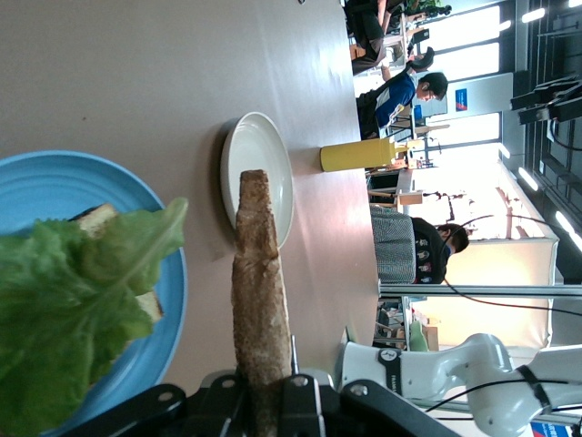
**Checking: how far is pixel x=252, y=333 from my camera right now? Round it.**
12 centimetres

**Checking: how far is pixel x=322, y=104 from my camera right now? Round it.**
92 centimetres

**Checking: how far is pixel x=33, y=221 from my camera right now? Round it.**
23 centimetres

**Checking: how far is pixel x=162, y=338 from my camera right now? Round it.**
30 centimetres

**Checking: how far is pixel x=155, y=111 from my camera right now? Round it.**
34 centimetres

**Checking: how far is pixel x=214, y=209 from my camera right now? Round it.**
42 centimetres

